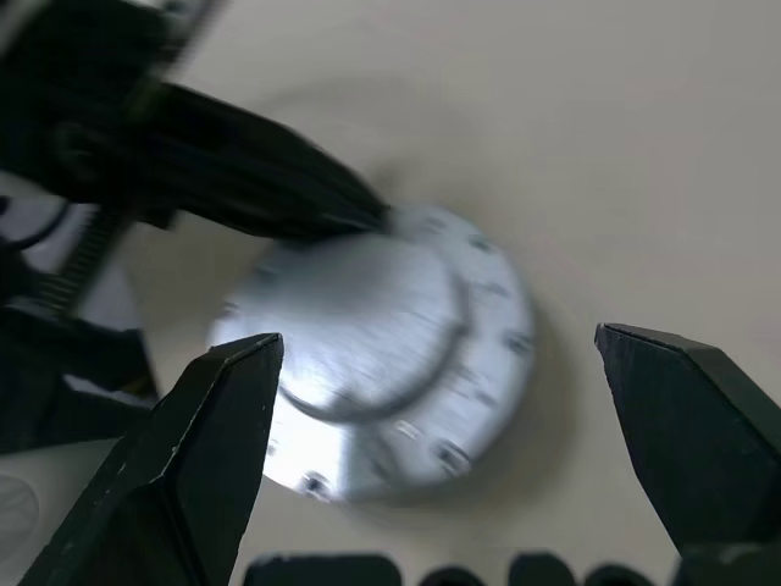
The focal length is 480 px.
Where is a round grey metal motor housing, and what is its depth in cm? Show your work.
Position in the image: (405, 324)
Edges: (346, 237), (419, 487)
Span in the image = √((419 − 346)² + (487 − 237)²) = 260 px
Actual span ≈ 7.8 cm
Depth = focal length × actual span ÷ span in the image = 480 × 7.8 ÷ 260 = 14.4 cm
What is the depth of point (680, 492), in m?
0.073
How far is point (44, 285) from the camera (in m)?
0.123
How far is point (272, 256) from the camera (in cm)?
15.8
